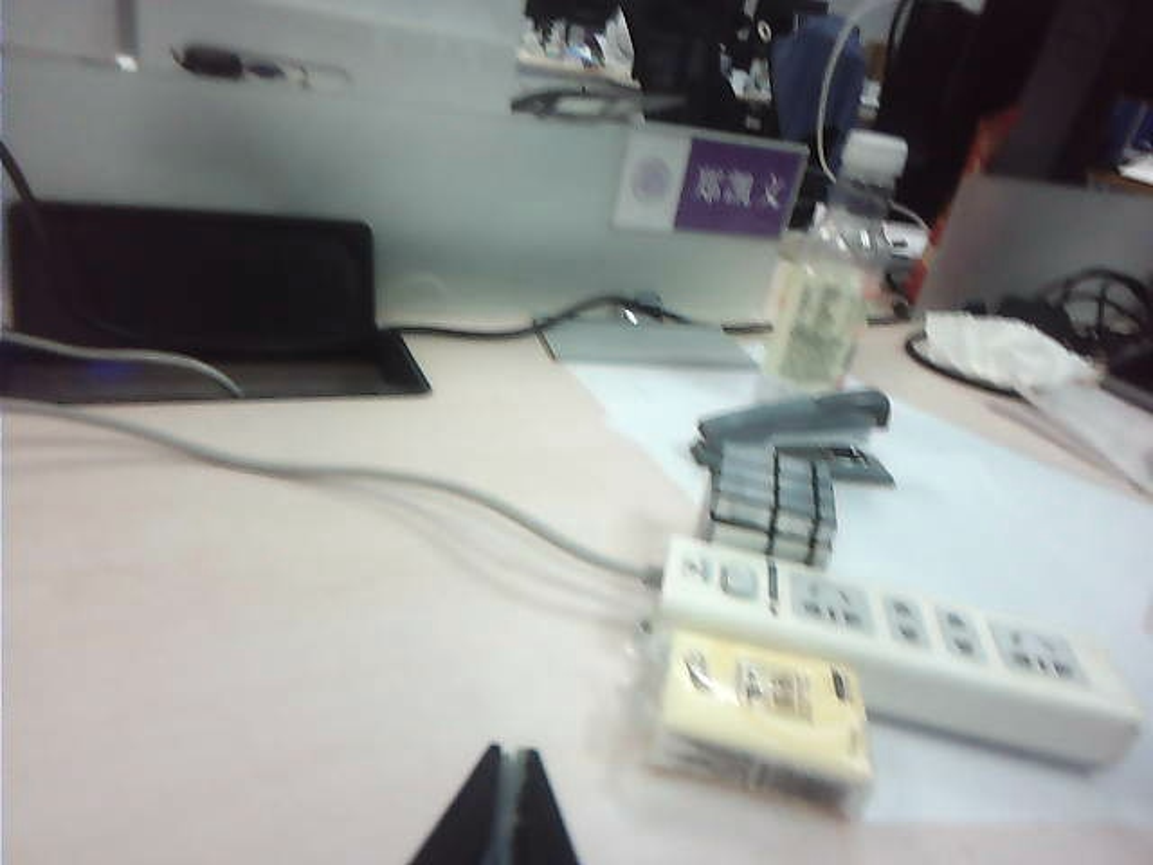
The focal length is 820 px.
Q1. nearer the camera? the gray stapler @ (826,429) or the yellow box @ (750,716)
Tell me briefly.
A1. Going with the yellow box.

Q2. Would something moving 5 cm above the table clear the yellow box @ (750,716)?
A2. yes

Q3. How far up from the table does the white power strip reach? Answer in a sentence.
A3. Its top is 3.6 cm up.

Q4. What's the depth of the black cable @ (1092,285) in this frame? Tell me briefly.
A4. About 96.5 cm from the camera.

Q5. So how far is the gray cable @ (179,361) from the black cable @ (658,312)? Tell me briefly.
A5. ~40.7 cm

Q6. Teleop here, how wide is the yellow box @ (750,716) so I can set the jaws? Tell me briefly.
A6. Maybe 5.3 cm.

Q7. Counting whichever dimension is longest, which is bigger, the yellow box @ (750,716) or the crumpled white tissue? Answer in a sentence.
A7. bigger is the crumpled white tissue

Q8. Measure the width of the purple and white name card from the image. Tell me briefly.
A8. 7.9 cm, roughly.

